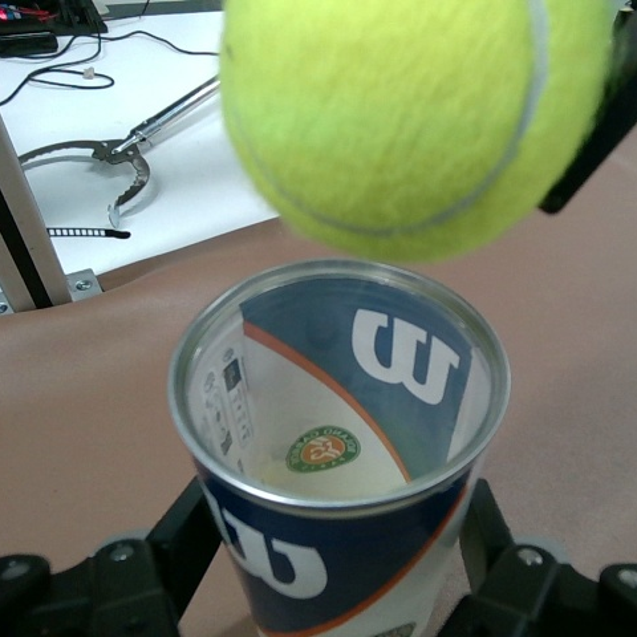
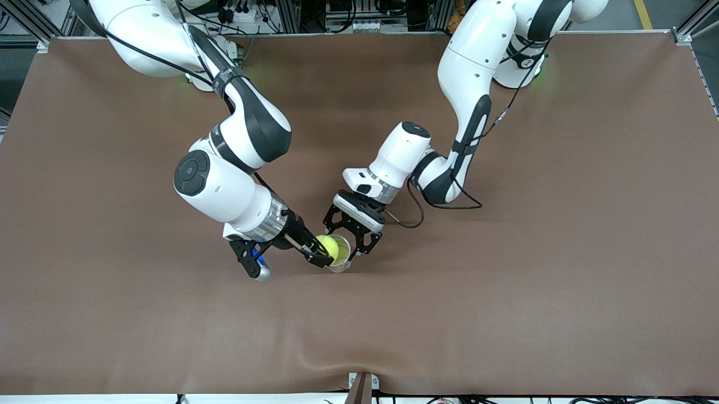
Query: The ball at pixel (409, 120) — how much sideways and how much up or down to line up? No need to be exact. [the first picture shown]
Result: right 17 millimeters, then up 106 millimeters
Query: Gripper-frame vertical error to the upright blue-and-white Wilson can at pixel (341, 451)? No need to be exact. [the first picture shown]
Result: up 16 millimeters
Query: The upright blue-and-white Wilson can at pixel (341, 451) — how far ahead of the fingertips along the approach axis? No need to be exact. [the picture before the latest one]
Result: approximately 17 millimeters
